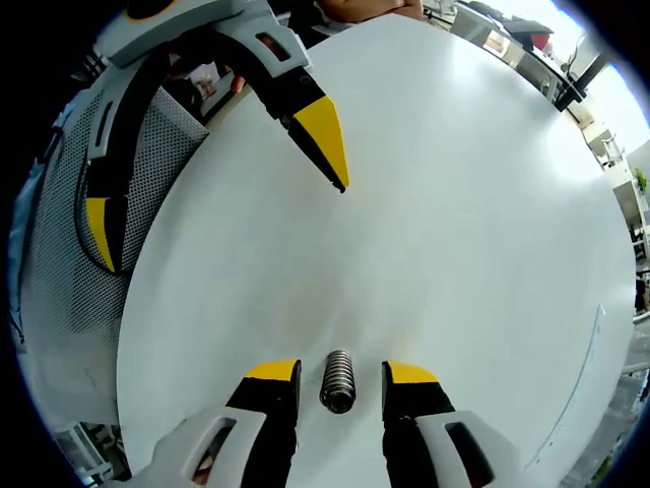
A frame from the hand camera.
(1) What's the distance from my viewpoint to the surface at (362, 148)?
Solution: about 6 in
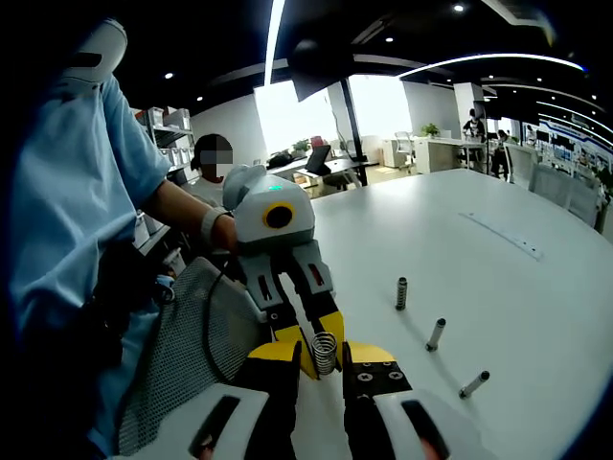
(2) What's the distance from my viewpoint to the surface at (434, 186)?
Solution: about 29 in
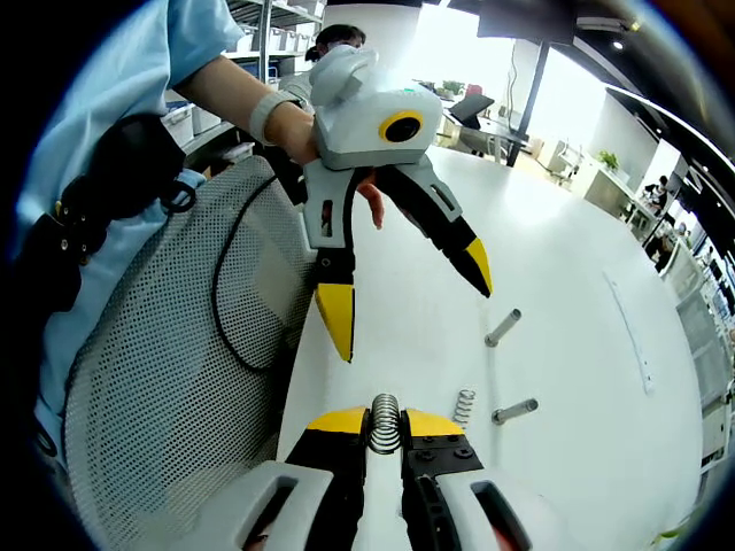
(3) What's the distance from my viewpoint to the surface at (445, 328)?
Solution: about 10 in
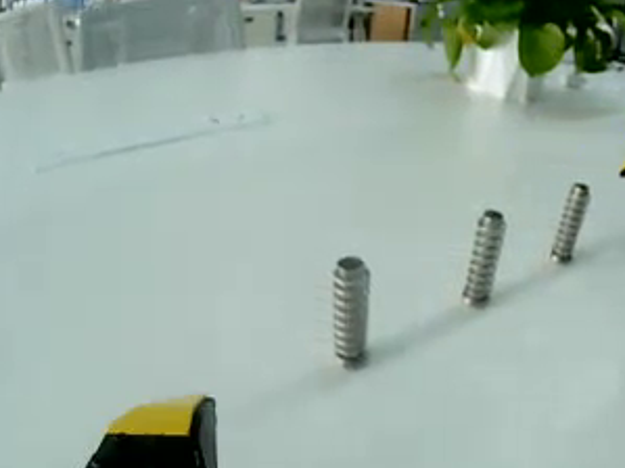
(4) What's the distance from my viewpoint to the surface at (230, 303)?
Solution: about 10 in
